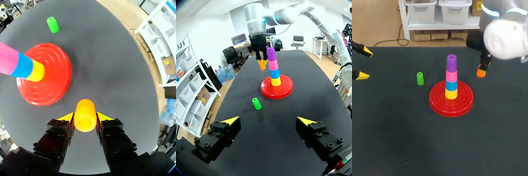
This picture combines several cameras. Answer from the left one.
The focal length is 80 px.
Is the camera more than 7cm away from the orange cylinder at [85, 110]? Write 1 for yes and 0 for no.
1
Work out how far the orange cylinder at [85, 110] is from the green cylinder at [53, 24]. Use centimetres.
23.4cm
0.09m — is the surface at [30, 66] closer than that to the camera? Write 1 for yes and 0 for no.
0
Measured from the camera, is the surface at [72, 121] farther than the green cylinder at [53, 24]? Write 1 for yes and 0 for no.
0
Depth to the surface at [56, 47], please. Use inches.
6.6in
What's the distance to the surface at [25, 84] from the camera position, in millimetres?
160mm
